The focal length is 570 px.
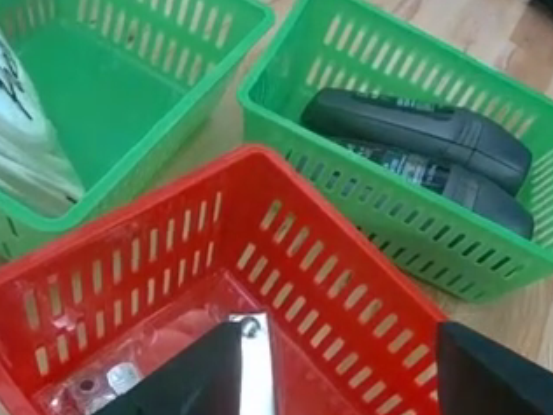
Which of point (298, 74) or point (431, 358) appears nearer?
point (431, 358)

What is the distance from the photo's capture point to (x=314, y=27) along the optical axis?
0.951 feet

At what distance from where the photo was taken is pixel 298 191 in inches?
7.74

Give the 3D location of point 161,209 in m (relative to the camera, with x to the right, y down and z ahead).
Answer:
(-0.035, 0.001, 0.178)

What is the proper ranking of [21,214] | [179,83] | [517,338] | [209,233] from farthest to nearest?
[179,83]
[517,338]
[209,233]
[21,214]

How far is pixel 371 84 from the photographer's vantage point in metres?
0.301

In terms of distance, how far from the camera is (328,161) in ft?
0.711

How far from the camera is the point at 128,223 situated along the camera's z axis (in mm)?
168

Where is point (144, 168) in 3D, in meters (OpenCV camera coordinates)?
(-0.045, -0.013, 0.199)

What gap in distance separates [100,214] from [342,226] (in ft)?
0.254

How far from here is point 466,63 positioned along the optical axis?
286mm

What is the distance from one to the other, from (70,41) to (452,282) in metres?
0.217

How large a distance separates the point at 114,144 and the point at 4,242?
0.079 m

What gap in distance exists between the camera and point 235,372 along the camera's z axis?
89 mm

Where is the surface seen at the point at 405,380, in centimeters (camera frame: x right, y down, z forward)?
(4.5, 6.0, 19.2)

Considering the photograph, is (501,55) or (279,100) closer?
(279,100)

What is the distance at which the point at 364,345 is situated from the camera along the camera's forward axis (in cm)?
19.9

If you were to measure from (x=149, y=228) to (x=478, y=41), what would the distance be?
0.340 meters

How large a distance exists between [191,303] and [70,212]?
0.068 meters

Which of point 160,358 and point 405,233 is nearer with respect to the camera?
point 160,358

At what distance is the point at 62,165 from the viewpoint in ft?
0.703

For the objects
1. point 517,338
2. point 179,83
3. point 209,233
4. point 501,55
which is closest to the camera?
point 209,233

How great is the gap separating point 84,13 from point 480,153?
204mm
